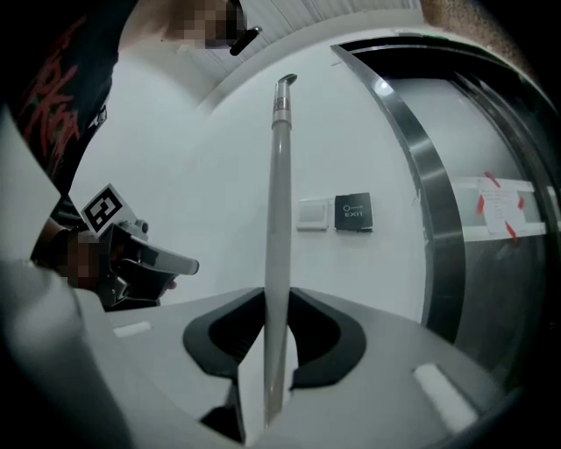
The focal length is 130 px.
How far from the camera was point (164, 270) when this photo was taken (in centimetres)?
13.1

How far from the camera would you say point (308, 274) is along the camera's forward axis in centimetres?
31.4

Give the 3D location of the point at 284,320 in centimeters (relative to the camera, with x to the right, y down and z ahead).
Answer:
(0.3, 7.7, 9.2)

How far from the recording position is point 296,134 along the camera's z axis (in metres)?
0.502

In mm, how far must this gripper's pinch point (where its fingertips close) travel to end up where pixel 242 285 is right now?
358

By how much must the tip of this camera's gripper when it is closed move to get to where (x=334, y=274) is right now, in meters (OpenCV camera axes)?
(0.131, 0.063, 0.176)

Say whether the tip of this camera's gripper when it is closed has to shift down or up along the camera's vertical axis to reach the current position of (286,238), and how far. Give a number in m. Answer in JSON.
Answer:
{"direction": "up", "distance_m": 0.042}

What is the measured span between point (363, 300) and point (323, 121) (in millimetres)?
620

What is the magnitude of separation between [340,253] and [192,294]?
0.707m

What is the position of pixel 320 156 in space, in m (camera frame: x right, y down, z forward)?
(0.132, -0.225, 0.404)

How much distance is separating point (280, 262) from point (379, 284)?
0.850 ft

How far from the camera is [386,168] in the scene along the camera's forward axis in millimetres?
278

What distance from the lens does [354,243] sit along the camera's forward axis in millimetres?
280

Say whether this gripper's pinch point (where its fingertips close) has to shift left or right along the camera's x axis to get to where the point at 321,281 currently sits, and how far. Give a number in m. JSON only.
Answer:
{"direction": "right", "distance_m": 0.103}

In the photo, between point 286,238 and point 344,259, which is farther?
point 344,259

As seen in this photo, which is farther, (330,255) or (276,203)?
(330,255)

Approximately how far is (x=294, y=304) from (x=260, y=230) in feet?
1.177

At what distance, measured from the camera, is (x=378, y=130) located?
312mm

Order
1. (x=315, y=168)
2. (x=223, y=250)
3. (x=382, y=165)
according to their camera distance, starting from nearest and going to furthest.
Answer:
(x=382, y=165)
(x=315, y=168)
(x=223, y=250)

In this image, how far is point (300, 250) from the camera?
1.138 feet

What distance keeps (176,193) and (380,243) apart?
1.586 m

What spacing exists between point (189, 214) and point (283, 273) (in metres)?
0.953

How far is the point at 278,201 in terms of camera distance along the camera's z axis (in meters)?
0.104

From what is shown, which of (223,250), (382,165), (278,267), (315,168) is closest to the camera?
(278,267)

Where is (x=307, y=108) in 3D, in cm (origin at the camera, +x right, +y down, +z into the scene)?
(13.2, -57.8, 53.1)

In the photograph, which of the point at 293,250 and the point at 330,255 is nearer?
the point at 330,255

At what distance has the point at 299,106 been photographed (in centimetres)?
57.1
